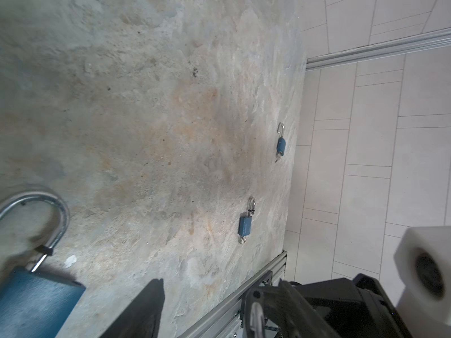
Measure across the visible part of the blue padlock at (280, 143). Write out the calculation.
Actual size ≈ 9.5 cm
Opposite edges: (280, 157), (282, 123)
Size in pixels = √((282 - 280)² + (157 - 123)²) = 34 px
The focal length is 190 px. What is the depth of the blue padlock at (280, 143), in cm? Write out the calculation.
Depth = focal length · actual size / size in pixels = 190 · 9.5 / 34 = 53.1 cm
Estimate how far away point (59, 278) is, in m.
0.132
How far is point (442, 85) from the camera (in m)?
0.586
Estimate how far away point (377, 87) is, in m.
0.672
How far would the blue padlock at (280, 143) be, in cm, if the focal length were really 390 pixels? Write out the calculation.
Depth = focal length · actual size / size in pixels = 390 · 9.5 / 34 = 109.0 cm
